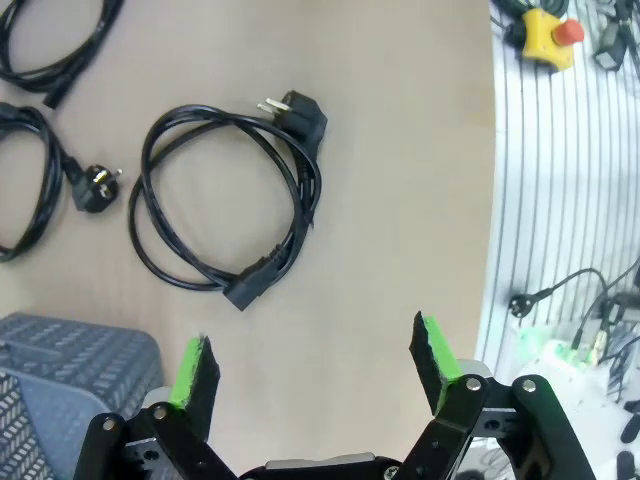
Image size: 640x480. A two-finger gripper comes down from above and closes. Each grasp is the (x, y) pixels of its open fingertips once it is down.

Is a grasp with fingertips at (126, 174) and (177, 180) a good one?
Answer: Yes

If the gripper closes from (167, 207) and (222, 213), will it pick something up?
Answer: No

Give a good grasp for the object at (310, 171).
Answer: [[239, 251], [253, 312]]

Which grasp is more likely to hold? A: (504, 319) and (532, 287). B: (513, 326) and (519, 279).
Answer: B

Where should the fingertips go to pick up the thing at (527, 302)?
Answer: [[526, 278], [538, 306]]

